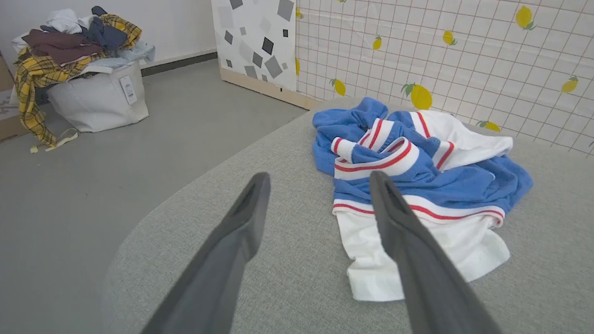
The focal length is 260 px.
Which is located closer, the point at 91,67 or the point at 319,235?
the point at 319,235

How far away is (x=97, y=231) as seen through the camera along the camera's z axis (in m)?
0.75

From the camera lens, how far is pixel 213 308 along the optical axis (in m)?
0.06

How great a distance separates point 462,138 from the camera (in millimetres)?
305

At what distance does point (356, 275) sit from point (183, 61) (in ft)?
6.45

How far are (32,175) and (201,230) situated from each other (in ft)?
3.53

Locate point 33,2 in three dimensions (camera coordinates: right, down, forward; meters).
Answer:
(-1.154, -0.718, 1.102)

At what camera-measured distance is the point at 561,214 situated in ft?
0.85

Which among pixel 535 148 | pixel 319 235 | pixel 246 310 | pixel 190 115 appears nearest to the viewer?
pixel 246 310

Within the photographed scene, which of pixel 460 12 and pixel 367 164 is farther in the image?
pixel 460 12

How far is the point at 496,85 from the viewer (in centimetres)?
78.1

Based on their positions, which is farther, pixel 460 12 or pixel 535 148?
pixel 460 12

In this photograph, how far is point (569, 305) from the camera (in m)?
0.19

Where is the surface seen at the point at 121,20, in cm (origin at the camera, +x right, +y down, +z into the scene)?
(-68.0, -56.8, 100.2)

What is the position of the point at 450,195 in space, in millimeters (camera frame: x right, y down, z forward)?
(148, 28, 244)

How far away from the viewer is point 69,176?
36.66 inches

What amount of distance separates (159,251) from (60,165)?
1.03 meters

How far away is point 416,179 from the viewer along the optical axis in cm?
24.6

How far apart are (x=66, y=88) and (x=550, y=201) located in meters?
1.41

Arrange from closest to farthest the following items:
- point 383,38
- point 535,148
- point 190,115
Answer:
1. point 535,148
2. point 383,38
3. point 190,115

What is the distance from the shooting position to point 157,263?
25.4cm

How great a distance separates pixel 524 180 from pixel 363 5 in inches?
34.03

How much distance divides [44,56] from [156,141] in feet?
1.50
